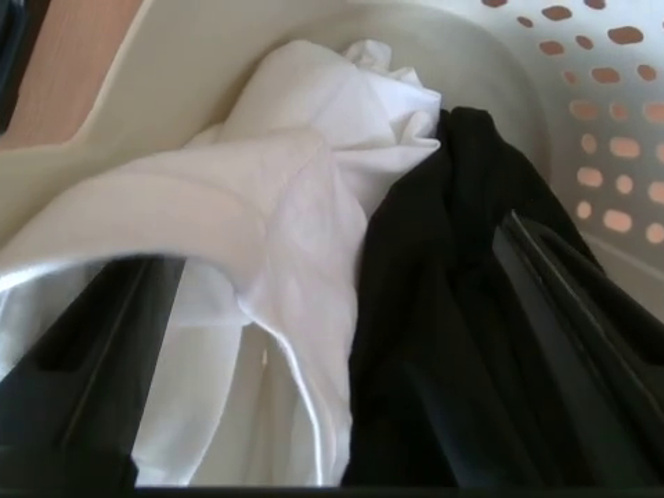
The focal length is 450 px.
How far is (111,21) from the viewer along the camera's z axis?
0.363 m

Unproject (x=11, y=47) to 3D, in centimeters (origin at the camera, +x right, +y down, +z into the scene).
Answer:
(-25.0, -15.7, 33.6)

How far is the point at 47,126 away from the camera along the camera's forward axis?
37.8cm

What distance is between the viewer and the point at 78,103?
376 millimetres

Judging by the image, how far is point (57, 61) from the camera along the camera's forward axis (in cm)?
36.3

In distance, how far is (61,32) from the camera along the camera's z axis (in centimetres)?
35.7

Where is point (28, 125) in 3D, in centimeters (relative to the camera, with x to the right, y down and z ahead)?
(-26.4, -10.8, 37.5)

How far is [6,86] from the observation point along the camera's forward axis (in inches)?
13.61

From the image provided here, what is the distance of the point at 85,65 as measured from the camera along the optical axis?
369mm

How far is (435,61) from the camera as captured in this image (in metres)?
0.369

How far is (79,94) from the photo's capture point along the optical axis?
1.229 feet
